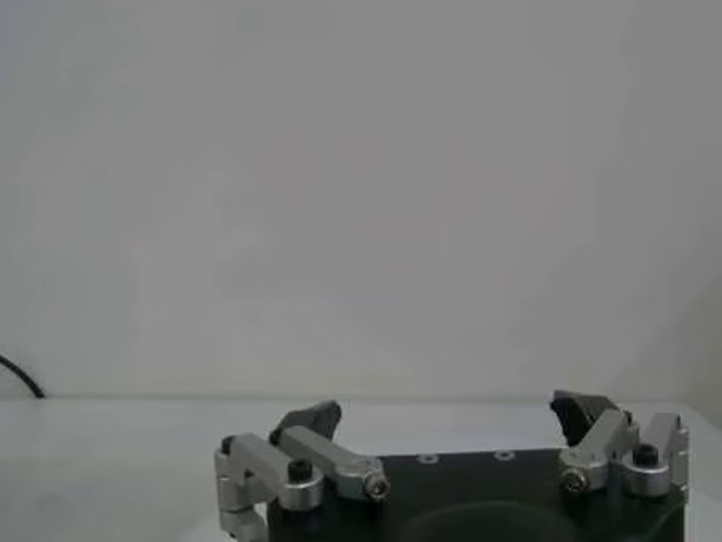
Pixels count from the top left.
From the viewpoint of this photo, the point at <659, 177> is 49.4 centimetres away.
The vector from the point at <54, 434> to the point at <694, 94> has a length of 70.2 centimetres.
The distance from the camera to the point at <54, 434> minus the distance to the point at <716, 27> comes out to 7.4 centimetres.
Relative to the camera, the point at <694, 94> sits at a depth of 47.6 centimetres.
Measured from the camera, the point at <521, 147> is 51.3 centimetres away.
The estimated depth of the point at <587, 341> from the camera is 53.3 centimetres.
